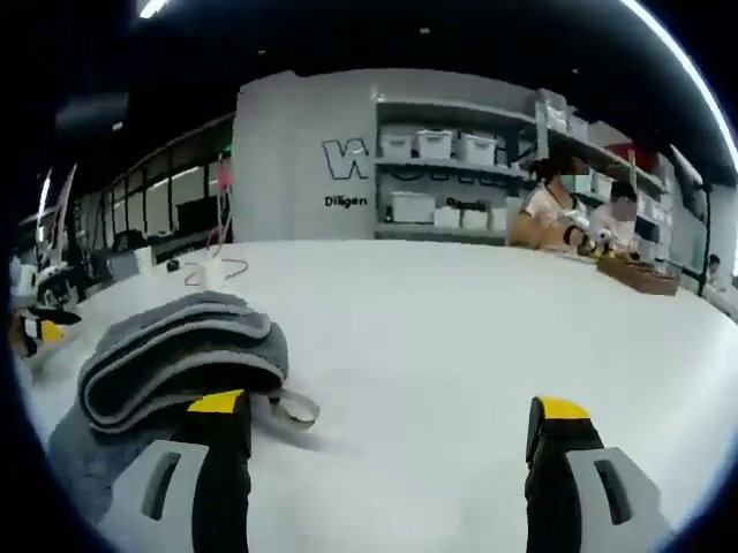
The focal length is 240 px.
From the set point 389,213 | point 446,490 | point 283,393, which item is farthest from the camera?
point 389,213

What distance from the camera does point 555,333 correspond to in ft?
0.851

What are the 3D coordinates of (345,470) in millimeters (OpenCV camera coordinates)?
(-21, 110, 114)

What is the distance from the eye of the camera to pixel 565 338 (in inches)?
9.67

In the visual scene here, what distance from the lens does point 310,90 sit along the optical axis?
6.521 feet

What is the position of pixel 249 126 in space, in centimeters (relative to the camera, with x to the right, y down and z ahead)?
(-148.6, -181.6, 202.1)

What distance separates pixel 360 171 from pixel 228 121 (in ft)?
7.338

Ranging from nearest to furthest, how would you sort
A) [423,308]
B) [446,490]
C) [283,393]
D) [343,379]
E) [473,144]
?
[446,490], [283,393], [343,379], [423,308], [473,144]

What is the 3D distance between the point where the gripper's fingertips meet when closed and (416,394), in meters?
0.065

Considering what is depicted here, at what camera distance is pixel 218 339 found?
0.125m

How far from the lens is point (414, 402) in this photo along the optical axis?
17.2cm

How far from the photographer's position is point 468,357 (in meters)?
0.227

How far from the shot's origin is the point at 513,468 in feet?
0.343

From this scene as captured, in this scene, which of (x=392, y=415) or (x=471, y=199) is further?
(x=471, y=199)

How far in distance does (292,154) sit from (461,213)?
1.860 m

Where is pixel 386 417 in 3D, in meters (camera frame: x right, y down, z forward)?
(0.004, 0.095, 0.158)

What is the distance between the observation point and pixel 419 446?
132mm

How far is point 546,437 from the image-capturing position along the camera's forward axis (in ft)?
0.199

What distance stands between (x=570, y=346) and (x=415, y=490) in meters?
0.251

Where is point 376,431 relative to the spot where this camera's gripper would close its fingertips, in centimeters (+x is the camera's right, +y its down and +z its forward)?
(-1.4, 4.4, 1.8)

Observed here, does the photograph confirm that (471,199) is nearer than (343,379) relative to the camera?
No

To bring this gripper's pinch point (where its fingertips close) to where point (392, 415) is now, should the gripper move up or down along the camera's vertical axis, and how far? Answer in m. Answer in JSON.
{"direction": "down", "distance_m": 0.039}

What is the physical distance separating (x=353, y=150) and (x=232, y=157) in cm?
140.3

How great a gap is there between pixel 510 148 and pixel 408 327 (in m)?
2.840

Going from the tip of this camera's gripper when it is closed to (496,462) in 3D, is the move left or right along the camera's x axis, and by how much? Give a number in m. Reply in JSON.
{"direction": "right", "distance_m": 0.062}

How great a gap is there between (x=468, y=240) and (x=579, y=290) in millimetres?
1912

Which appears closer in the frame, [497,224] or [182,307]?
[182,307]
